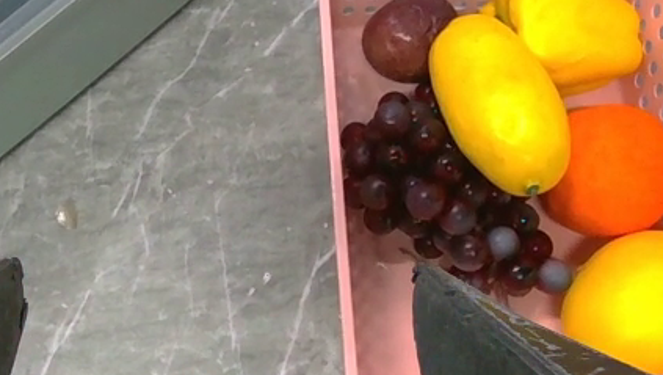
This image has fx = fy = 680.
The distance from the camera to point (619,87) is 469 mm.
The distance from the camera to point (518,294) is 404 mm.
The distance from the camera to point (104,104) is 444 mm.
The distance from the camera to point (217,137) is 442 mm.
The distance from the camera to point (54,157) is 429 mm.
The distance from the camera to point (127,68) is 453 mm.
